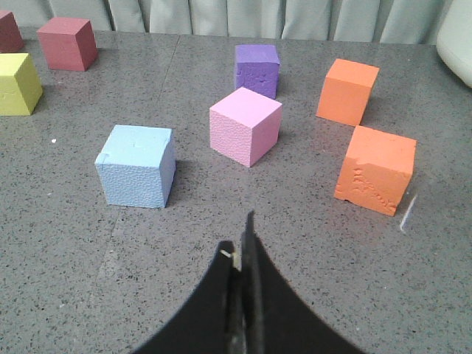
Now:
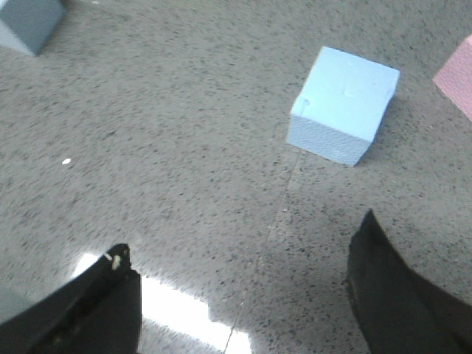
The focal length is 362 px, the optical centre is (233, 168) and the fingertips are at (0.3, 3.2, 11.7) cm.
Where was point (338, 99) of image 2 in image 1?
[130, 149]
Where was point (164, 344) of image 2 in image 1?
out of view
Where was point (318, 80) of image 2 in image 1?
[114, 142]
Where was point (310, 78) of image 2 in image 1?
[107, 142]
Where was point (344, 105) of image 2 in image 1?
[135, 151]
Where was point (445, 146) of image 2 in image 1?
[229, 181]
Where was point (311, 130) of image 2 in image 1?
[117, 176]
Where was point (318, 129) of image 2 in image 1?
[121, 171]
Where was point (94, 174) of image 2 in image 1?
out of view
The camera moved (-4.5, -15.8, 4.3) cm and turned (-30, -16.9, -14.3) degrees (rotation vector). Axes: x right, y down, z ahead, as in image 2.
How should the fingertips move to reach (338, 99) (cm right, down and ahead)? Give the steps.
In image 1: (130, 149)
Lens distortion: small
Corrected for the turn = (130, 149) rotated by (30, 16.9, 14.3) degrees = (268, -78)
Parallax in y = -78 - 99 = -177 px
Pixels from centre = -78 - 168 = -246 px
Depth = (focal length * move down - pixels from centre * move ahead) / parallax = (362 * (-15.8) - (-246) * 4.3) / (-177) = (-5719.6 - (-1057.8)) / (-177) = -4661.8 / (-177) = 26.3 cm
Right of the camera = (x - centre x) * depth / focal length = (338 - 233) * 26.3 / 362 = 7.6 cm
Down from the camera = (y - centre y) * depth / focal length = (99 - 168) * 26.3 / 362 = -5.0 cm
Offset = (right, down, depth) - fingertips = (7.6, -5.0, 26.3) - (0.3, 3.2, 11.7) = (7.3, -8.2, 14.6) cm
Would closing now pinch that exact spot? no
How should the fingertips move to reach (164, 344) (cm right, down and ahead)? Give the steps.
In image 1: out of view, so can't triangulate
Depth ~ 27.6 cm
Right of the camera ~ -5.2 cm
Down from the camera ~ 13.2 cm
Offset = (right, down, depth) - fingertips = (-5.2, 13.2, 27.6) - (0.3, 3.2, 11.7) = (-5.5, 10.0, 15.9) cm
Would closing now pinch that exact spot? no
